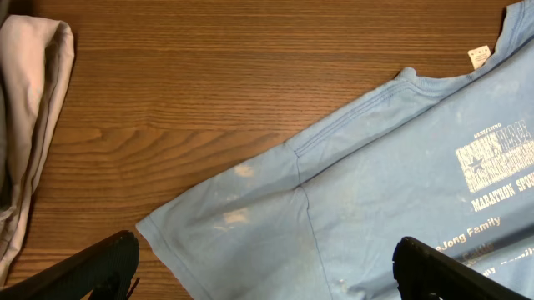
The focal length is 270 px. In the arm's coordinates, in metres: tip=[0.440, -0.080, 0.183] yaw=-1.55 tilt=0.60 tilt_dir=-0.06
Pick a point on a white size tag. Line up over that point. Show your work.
White size tag: at (481, 53)
Spot straight below the gripper: (257, 208)
Offset right in the image: about 0.257 m
Offset up in the image: about 0.177 m
Image right, in the arm's axes = (cos(yaw), sin(yaw)) = (cos(-1.55), sin(-1.55)) = (0.021, -1.000)
Image up, in the arm's axes = (-sin(yaw), cos(yaw)) = (1.000, 0.021)
Move = offset right * image right + offset up * image up = 0.257 * (0.021, -1.000) + 0.177 * (1.000, 0.021) = (0.182, -0.253) m
Target = tip + move = (0.440, -0.080) + (0.182, -0.253) = (0.622, -0.333) m
Distance to move = sqrt(0.182^2 + (-0.253)^2) = 0.312 m
Lined up to begin with (within 0.02 m)? 0.312 >= 0.02, so no
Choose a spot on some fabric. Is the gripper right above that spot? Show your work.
Fabric: at (410, 166)
Spot straight below the gripper: (257, 208)
Offset right in the image: about 0.165 m
Offset up in the image: about 0.046 m
Image right, in the arm's axes = (cos(yaw), sin(yaw)) = (cos(-1.55), sin(-1.55)) = (0.021, -1.000)
Image up, in the arm's axes = (-sin(yaw), cos(yaw)) = (1.000, 0.021)
Move = offset right * image right + offset up * image up = 0.165 * (0.021, -1.000) + 0.046 * (1.000, 0.021) = (0.049, -0.164) m
Target = tip + move = (0.440, -0.080) + (0.049, -0.164) = (0.489, -0.244) m
Distance to move = sqrt(0.049^2 + (-0.164)^2) = 0.171 m
Lined up (within 0.02 m)? 0.171 >= 0.02, so no
